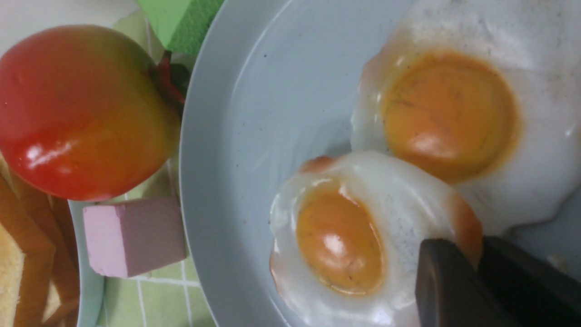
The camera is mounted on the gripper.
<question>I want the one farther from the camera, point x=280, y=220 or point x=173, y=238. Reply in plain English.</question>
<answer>Point x=173, y=238 is the more distant one.</answer>
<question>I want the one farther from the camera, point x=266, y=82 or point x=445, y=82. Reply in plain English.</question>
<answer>Point x=266, y=82 is the more distant one.</answer>
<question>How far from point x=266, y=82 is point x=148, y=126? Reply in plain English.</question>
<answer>Somewhere around 5.6 cm.</answer>
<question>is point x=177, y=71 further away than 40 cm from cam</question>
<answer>No.</answer>
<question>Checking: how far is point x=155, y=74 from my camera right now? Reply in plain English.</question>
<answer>Its depth is about 18.9 cm.</answer>
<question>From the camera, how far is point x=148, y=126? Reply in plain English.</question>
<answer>The depth is 18.1 cm.</answer>
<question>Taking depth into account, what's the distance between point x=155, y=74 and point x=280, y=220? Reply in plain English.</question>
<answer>My estimate is 10.2 cm.</answer>
